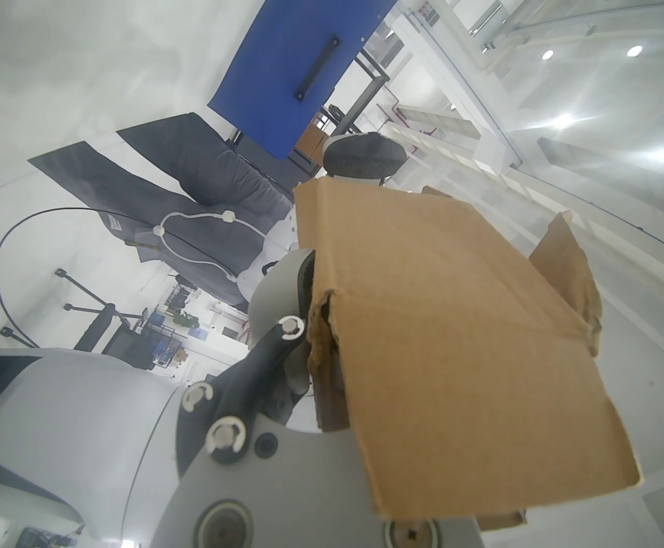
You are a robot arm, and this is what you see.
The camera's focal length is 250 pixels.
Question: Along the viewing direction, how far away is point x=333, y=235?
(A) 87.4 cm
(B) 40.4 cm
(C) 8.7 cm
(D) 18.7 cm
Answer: C

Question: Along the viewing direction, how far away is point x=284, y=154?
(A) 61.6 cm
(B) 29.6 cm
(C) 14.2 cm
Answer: A

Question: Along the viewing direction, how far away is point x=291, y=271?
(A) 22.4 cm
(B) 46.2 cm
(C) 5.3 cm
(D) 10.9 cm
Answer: D

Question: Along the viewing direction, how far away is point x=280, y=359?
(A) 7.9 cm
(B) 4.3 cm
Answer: A

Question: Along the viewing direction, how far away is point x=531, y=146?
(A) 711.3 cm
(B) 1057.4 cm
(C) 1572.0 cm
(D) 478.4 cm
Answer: D

